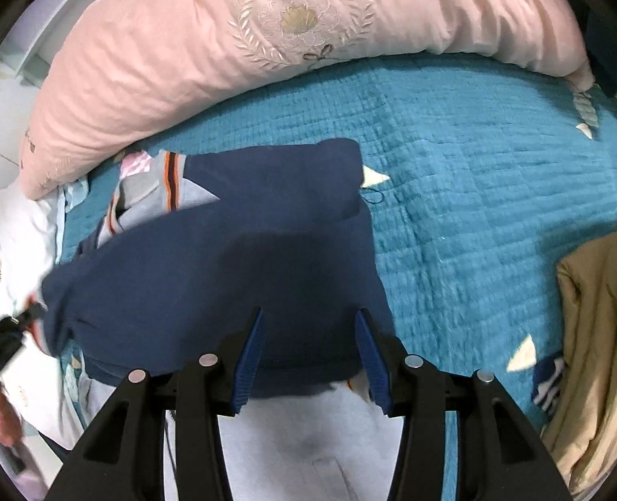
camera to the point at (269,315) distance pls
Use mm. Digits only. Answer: 172
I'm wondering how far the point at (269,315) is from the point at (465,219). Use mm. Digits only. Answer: 171
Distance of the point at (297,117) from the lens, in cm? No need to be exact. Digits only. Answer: 23
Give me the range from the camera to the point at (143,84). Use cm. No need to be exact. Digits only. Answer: 18
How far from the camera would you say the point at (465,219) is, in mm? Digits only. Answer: 173
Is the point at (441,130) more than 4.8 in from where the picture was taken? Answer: Yes.
